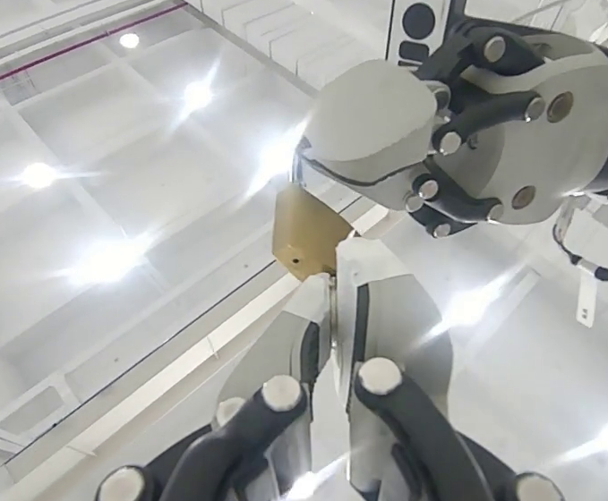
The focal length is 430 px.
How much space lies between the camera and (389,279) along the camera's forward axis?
0.345ft

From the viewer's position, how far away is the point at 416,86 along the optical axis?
0.138 meters

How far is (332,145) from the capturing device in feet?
0.453

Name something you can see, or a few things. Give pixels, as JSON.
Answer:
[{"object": "key", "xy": [331, 322]}, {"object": "keyhole", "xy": [295, 260]}]

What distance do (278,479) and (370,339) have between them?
0.120 ft

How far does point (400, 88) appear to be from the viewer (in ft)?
0.459

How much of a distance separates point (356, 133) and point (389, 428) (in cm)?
9.1

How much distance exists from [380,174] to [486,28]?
5.8 cm

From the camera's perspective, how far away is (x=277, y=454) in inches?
3.23

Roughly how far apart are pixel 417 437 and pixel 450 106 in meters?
0.113

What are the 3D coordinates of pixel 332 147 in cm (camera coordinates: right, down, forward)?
(0.9, -3.3, 13.8)

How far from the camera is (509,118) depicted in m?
0.141

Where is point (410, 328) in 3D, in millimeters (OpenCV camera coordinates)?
(25, 18, 99)

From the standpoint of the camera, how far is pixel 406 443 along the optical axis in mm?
77

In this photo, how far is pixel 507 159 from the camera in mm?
157
